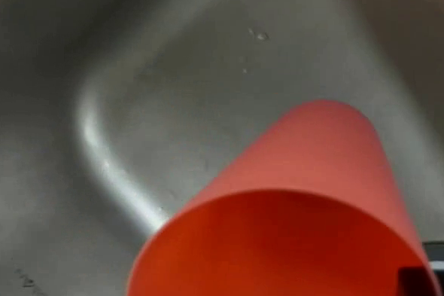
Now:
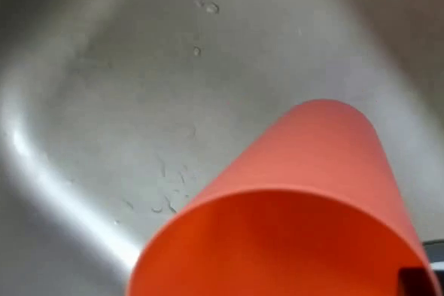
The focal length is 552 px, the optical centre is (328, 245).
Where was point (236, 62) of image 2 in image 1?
[277, 81]
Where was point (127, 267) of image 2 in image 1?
hidden
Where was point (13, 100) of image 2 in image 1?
[89, 101]
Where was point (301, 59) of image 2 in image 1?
[331, 82]
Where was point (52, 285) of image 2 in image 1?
[106, 255]
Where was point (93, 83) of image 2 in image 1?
[155, 89]
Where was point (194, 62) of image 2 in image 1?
[242, 78]
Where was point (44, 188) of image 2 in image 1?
[104, 174]
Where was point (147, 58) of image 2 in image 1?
[203, 72]
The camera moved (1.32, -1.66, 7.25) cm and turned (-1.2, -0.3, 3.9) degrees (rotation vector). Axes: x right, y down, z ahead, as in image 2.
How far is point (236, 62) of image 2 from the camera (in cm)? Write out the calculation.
Match in image 1: (277, 81)
Lens distortion: small
With the camera's turn undone = (277, 81) rotated by (1.2, 0.3, -3.9) degrees = (268, 72)
Shift in x = 268 - 236 = 32 px
Pixels from centre = 268 - 328 = -60 px
Depth = (focal length * move right - pixels from centre * move ahead) / shift = (552 * 1.32 - (-60) * 7.25) / 32 = (728.64 - (-435)) / 32 = 1163.64 / 32 = 36.4 cm
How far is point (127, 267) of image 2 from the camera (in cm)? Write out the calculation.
Match in image 1: hidden, so can't triangulate
Depth by eye: about 44.7 cm
